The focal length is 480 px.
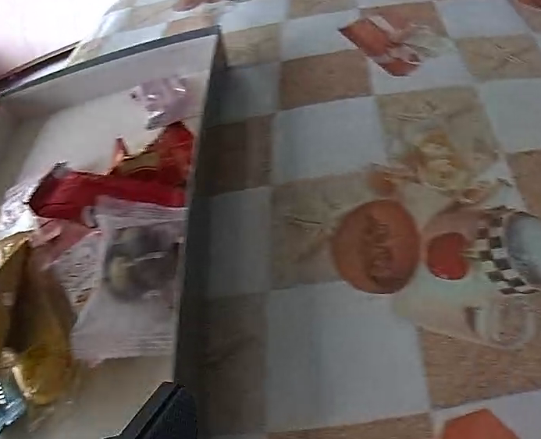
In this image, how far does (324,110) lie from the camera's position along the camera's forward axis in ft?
0.96

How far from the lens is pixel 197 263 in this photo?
0.711ft

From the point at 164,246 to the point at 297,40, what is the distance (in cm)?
22.4

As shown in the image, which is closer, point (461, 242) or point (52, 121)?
point (461, 242)

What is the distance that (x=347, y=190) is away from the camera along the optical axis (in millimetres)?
243

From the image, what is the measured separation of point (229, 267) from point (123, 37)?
0.34 m

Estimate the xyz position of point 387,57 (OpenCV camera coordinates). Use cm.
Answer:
(7.8, -11.5, 31.8)

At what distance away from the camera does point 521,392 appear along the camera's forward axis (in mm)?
152

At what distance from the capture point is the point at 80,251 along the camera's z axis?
23.1 centimetres

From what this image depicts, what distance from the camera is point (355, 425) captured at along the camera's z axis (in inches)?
6.51

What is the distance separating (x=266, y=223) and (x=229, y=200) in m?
0.03

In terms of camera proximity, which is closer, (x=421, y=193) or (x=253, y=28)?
(x=421, y=193)

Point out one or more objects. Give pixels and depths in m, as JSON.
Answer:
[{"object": "grey tray", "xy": [197, 217], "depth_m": 0.228}]

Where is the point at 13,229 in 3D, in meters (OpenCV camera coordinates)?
(-0.156, 0.003, 0.258)

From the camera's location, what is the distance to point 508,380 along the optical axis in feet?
0.52

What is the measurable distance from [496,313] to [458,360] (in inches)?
1.06

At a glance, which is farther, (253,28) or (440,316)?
(253,28)

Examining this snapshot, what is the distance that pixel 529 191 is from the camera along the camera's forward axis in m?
0.21
